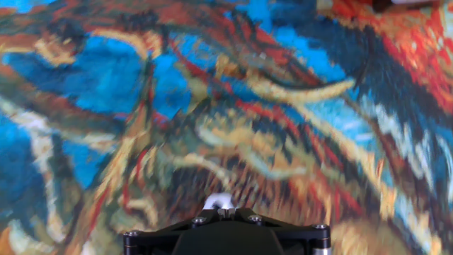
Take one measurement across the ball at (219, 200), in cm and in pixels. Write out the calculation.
Real size ≈ 2.5 cm
Endpoints: (205, 201), (230, 200)
Apparent size = √((230 − 205)² + (201 − 200)²) = 25 px
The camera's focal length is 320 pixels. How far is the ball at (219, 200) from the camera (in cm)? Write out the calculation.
Depth = focal length × real size / apparent size = 320 × 2.5 / 25 = 32.0 cm
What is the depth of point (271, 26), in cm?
32.2
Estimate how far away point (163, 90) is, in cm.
32.9
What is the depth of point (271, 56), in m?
0.324
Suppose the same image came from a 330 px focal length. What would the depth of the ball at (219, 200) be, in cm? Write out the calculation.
Depth = focal length × real size / apparent size = 330 × 2.5 / 25 = 33.0 cm
